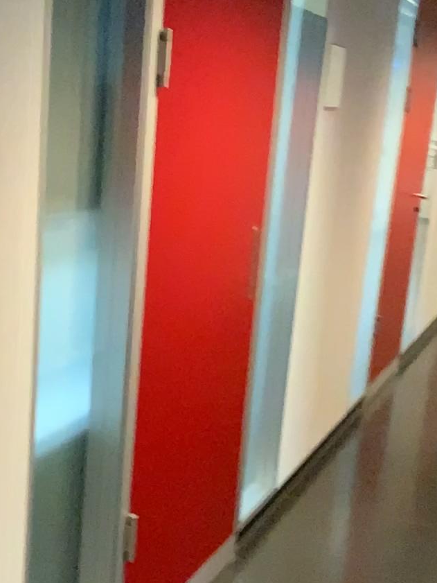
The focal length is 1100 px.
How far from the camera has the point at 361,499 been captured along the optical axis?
14.4ft

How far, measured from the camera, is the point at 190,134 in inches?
110

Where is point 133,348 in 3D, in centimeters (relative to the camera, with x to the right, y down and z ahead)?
(-20, 13, 261)

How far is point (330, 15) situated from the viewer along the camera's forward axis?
3.95 m

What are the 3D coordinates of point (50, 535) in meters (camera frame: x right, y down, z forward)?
(-0.39, 0.56, 2.51)

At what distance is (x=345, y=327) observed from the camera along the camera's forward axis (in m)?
4.88

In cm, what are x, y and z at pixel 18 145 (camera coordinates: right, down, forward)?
(-35, -25, 198)

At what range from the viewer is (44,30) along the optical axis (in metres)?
2.03

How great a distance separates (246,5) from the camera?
9.94 feet

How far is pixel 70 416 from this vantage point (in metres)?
2.55

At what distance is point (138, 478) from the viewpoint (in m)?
2.75

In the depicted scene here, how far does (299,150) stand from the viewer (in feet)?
12.6
